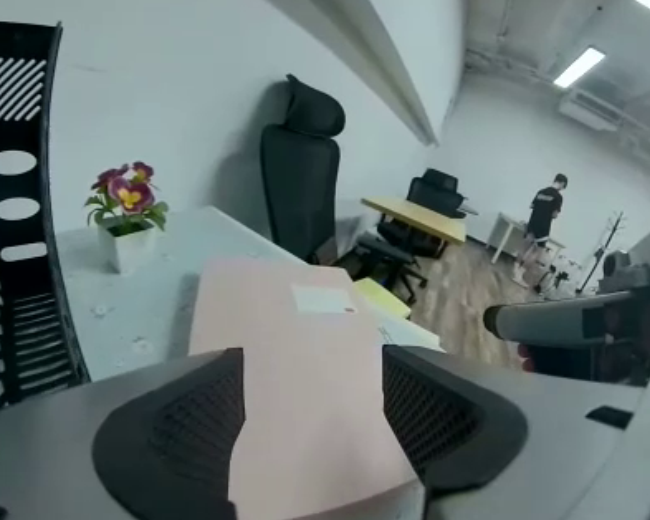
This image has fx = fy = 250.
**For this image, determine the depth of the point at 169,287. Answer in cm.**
Approximately 33.3 cm.

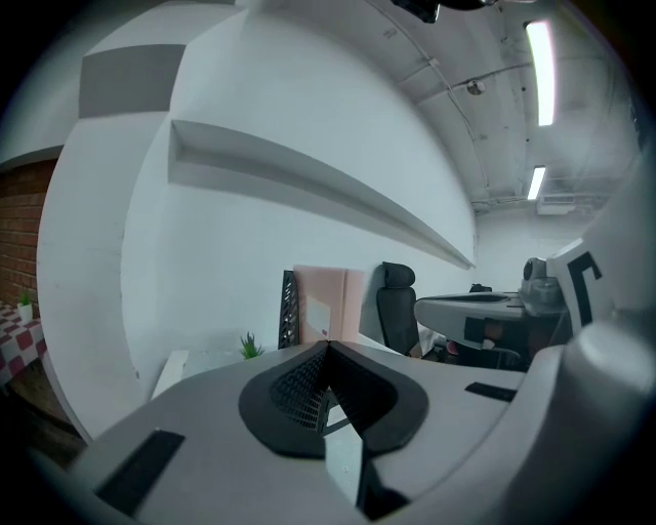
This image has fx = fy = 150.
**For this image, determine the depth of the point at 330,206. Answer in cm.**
Approximately 76.1 cm.

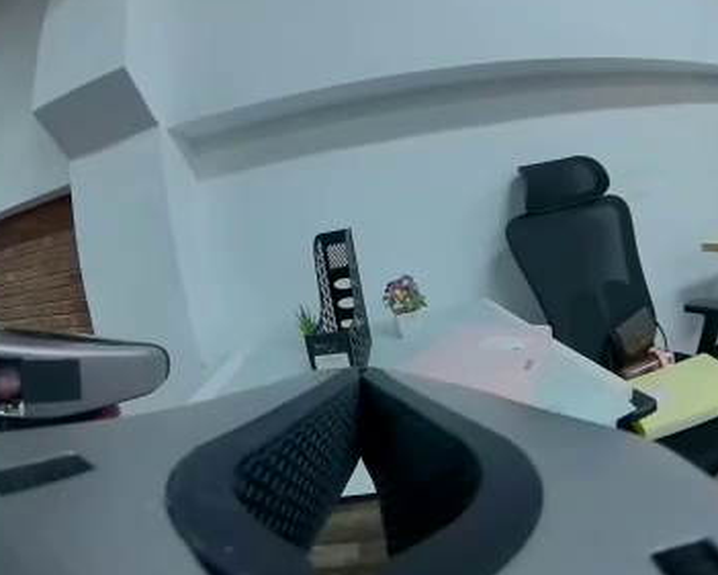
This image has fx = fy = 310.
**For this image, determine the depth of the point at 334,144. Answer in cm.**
Approximately 95.0 cm.

